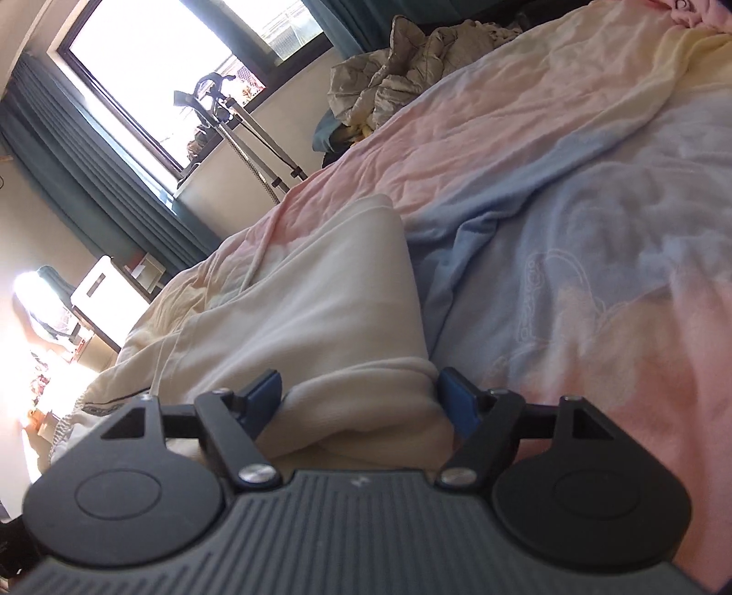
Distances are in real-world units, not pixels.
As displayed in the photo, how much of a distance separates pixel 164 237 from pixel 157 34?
123.5 centimetres

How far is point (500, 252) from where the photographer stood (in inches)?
7.85

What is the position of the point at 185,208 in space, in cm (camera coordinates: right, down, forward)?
(-98.5, -48.9, 172.3)

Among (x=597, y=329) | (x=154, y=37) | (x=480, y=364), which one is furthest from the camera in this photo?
(x=154, y=37)

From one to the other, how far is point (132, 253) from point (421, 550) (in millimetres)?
2213

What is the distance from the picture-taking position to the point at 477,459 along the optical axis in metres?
0.06

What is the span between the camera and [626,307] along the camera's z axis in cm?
11.5

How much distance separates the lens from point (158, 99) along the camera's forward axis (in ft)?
4.93

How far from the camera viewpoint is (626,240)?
13.4 centimetres

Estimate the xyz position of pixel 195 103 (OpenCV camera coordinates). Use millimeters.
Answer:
(-667, -783, 1124)

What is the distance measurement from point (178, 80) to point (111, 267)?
1113mm

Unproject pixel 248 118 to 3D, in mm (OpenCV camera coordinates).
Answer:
(-433, -695, 1172)

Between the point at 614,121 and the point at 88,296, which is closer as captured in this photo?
the point at 614,121

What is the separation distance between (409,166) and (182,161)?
75.16 inches

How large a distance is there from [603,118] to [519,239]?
0.16 m

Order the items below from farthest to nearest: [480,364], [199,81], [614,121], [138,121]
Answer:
[138,121] → [199,81] → [614,121] → [480,364]

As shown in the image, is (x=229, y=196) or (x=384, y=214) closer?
(x=384, y=214)

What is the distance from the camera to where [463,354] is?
172 millimetres

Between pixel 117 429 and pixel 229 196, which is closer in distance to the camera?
pixel 117 429

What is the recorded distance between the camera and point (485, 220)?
21.4 cm

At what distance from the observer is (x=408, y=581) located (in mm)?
34

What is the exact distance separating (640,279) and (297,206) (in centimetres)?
44.5

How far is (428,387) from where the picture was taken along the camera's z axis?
0.394 feet
